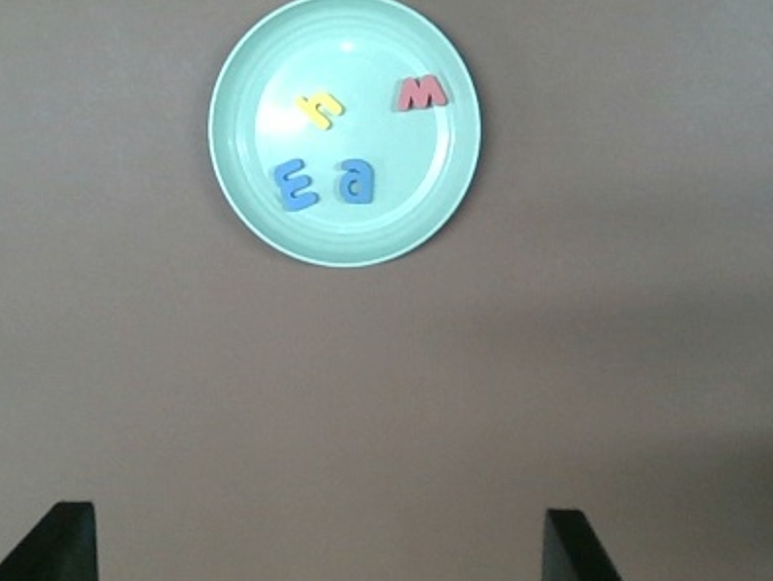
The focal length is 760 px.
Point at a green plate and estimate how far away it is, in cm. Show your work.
Pixel: (383, 224)
Opposite edges: (208, 130), (481, 130)
Size in pixels = 481 - 208 = 273 px
True size: about 20.1 cm
Distance = focal length * true size / size in pixels = 760 * 20.1 / 273 = 56.0 cm
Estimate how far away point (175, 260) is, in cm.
60.0
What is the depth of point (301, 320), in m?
0.60
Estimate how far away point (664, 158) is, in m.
0.57
